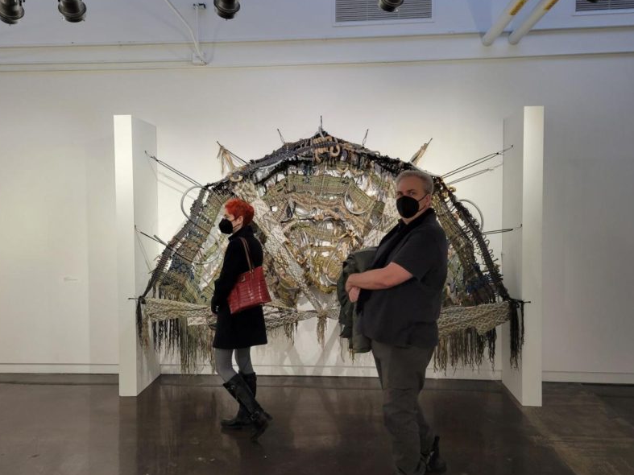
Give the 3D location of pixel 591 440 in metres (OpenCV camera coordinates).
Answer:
(1.50, 1.11, 2.68)

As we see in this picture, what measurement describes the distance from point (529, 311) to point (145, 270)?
8.65ft

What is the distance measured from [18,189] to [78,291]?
3.02 feet

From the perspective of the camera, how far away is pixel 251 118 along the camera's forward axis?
12.0ft

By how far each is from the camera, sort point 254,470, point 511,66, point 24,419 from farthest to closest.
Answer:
point 511,66 > point 24,419 > point 254,470

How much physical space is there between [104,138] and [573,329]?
12.4 feet

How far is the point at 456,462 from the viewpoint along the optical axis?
7.95 feet

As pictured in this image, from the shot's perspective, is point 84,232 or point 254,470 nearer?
point 254,470

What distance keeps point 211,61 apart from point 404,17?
148cm

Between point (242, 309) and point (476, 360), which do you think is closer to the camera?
point (242, 309)

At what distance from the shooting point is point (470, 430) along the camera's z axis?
2788 mm

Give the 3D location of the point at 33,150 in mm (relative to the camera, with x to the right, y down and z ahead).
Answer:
(-2190, -675, 3732)

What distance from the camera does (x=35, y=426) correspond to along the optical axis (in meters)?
2.87

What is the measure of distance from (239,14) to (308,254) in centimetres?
188

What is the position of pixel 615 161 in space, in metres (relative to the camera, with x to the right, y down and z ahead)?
(2.13, -0.54, 3.50)

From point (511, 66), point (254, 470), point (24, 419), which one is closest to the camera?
point (254, 470)

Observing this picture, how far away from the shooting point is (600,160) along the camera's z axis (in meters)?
3.50

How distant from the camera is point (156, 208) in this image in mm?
3691

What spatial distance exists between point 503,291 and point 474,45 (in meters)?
1.78

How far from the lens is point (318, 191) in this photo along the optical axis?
3501mm

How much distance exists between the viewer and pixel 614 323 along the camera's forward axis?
11.6 feet

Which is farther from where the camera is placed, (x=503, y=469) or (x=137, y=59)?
(x=137, y=59)

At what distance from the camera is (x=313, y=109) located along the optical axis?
11.9ft
